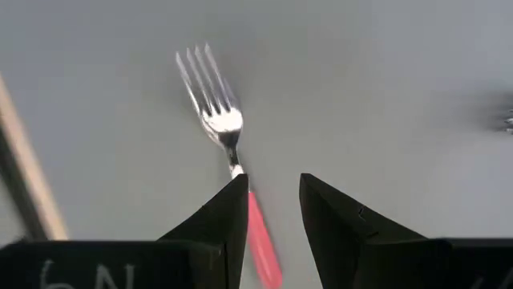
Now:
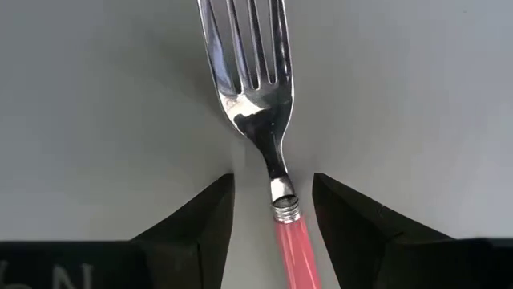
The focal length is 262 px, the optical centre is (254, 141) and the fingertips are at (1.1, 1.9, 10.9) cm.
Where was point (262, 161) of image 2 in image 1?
[227, 156]
